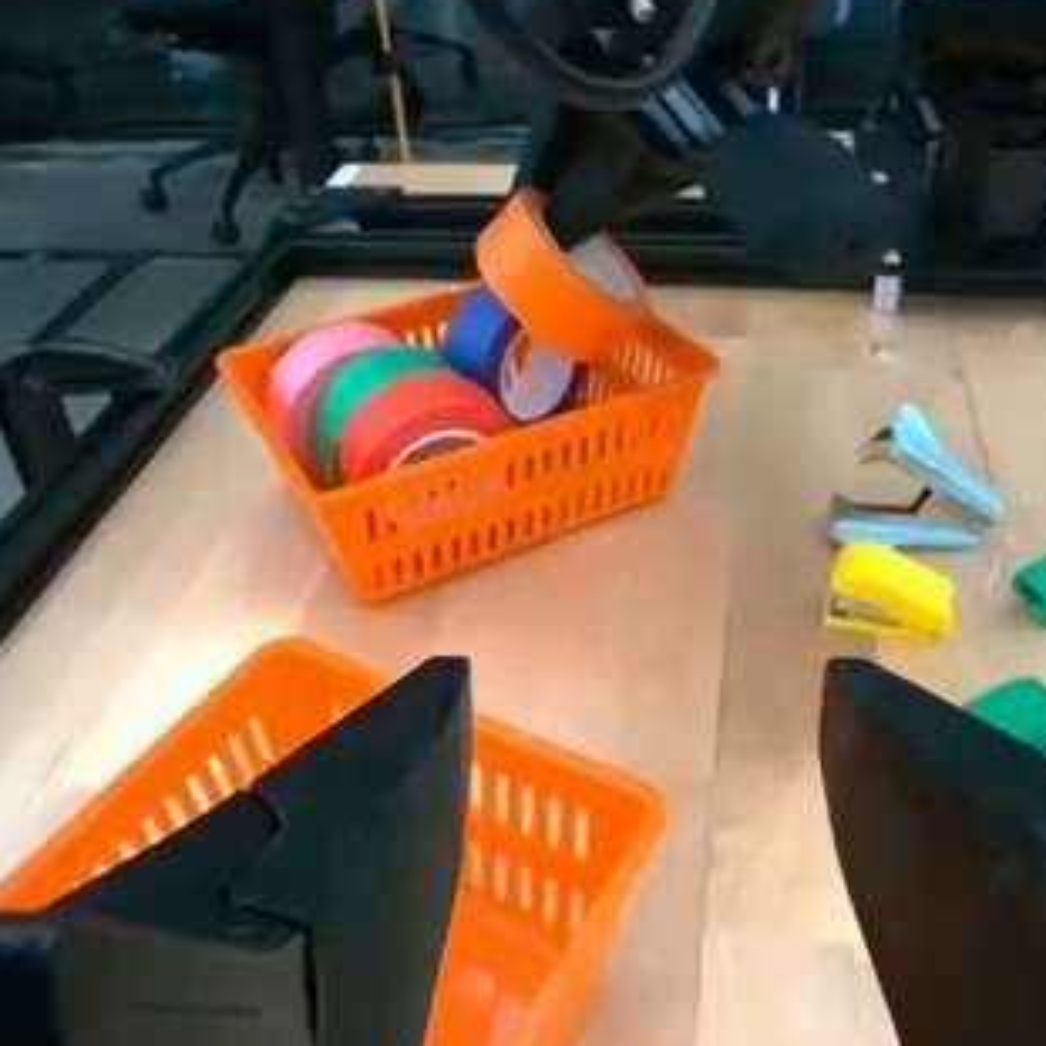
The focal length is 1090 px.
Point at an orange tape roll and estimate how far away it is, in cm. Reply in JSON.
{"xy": [573, 290], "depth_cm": 36.4}
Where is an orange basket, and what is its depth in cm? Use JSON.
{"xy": [566, 822], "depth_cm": 24.6}
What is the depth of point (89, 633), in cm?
37.0
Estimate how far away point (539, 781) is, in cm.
24.6
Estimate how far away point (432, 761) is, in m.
0.08
